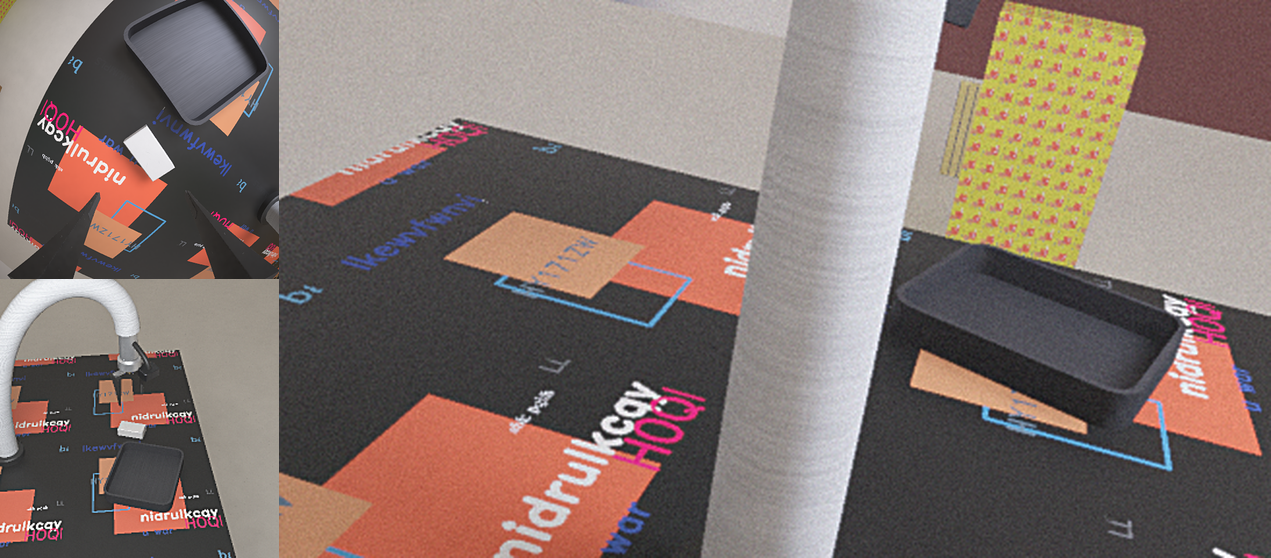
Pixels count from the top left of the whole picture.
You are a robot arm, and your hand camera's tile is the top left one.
From the camera, how far is the tray at (x=197, y=55), in millimeters? Roughly is fine.
Maybe 197 millimeters.
Which sits further from the lens, the surface at (x=144, y=226) or the surface at (x=255, y=94)?
Looks like the surface at (x=144, y=226).
Find the distance between the tray at (x=197, y=55) and the surface at (x=188, y=3). Answer in millimeters. Roughly is fine.
It comes to 95 millimeters.
Compute the depth of the block at (x=148, y=152) in camera coordinates. Answer in millimeters. Roughly is fine.
Its depth is about 207 millimeters.
From the camera's viewpoint, is the surface at (x=232, y=177) closer in than the surface at (x=188, y=3)? (Y/N)
N
